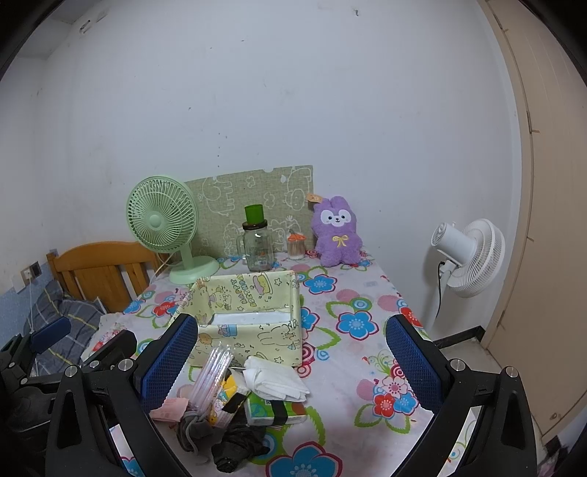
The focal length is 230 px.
Taking depth into account, point (x=185, y=379) and point (x=131, y=405) are 32 cm apart.
The range from the camera to point (x=131, y=405) is 4 cm.
Relative to the camera, point (x=271, y=384) sits at a depth of 23 cm.
Of point (x=185, y=379) and point (x=390, y=211), the more distant from the viewpoint is point (x=390, y=211).
Measured from the camera, point (x=389, y=92) is 57 cm away.
From the lens, point (x=185, y=79) is about 53 cm away.
